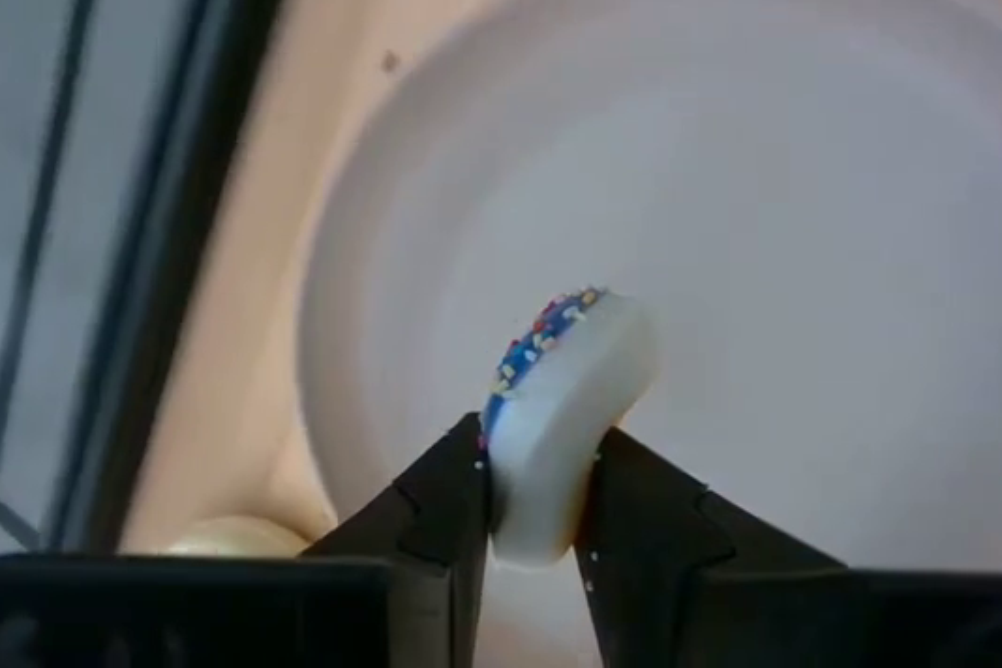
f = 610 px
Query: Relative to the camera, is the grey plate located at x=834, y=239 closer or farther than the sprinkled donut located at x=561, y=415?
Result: farther
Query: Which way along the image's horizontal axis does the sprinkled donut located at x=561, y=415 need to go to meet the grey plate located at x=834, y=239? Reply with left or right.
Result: right
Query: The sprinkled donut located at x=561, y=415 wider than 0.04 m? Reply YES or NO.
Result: NO
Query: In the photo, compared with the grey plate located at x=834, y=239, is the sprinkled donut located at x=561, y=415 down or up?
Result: down
